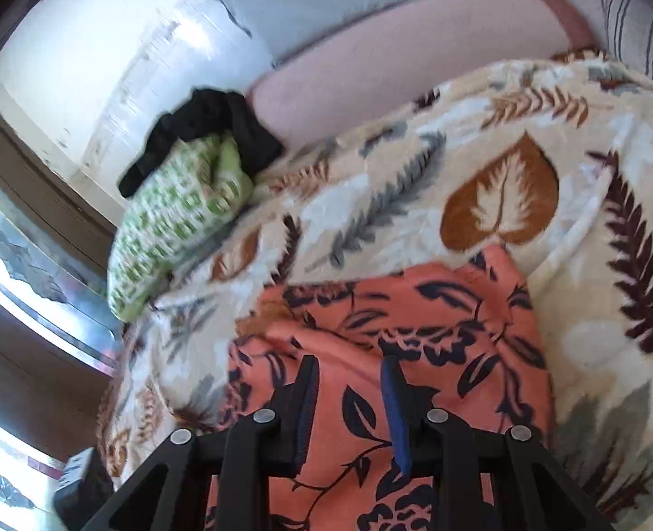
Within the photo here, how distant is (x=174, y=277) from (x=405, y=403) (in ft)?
2.07

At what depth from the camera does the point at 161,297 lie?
21.71 inches

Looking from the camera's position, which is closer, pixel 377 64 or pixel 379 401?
pixel 379 401

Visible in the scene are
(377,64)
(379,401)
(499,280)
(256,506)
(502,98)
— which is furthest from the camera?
(377,64)

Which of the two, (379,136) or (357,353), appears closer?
(357,353)

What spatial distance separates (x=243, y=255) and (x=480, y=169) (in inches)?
14.01

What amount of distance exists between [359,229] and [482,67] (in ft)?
1.19

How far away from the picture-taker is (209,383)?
31.4 centimetres

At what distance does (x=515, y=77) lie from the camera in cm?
29.6

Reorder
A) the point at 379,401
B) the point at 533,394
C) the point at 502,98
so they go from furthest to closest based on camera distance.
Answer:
1. the point at 502,98
2. the point at 379,401
3. the point at 533,394

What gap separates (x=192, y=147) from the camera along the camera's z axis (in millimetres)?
514

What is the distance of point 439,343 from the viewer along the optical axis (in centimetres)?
14.9

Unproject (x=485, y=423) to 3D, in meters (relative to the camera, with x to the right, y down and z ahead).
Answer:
(0.075, 0.074, 0.102)

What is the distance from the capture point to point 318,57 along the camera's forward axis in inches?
16.66

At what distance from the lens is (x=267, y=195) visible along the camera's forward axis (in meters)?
0.52

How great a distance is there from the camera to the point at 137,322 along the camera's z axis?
63.0 centimetres

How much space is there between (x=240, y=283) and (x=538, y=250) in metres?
0.37

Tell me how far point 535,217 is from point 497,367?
15.3cm

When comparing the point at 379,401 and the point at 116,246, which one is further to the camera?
the point at 116,246

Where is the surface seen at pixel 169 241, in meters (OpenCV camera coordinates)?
(-0.310, -0.053, 0.491)

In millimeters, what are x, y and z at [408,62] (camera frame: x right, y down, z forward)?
(126, -343, 362)

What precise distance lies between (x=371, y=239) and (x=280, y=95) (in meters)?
0.37

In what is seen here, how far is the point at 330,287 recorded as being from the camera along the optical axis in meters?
0.24
